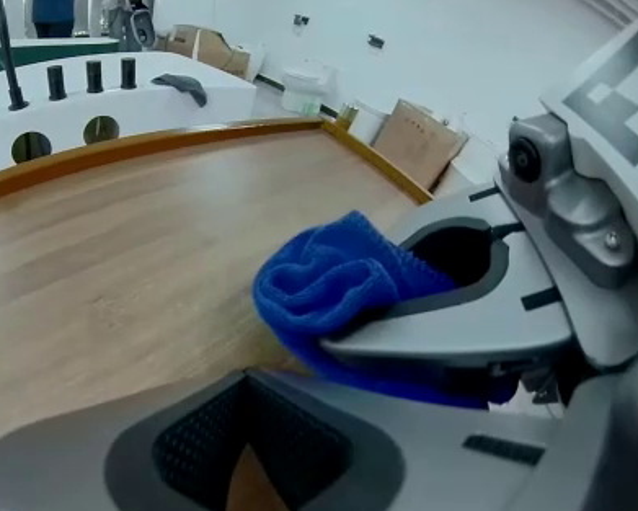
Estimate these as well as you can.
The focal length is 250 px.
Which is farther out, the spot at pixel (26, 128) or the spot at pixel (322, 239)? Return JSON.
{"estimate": "spot at pixel (26, 128)"}

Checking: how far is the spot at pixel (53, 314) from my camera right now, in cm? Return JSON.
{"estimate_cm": 7.3}

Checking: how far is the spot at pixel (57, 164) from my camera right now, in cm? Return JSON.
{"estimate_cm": 10.3}

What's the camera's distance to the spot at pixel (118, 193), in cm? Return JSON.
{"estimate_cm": 13.0}

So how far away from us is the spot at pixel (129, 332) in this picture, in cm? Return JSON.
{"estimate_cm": 9.2}

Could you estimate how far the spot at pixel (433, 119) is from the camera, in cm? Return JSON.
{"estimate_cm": 198.6}

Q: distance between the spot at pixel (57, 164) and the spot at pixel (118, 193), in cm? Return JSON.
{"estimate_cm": 5.3}

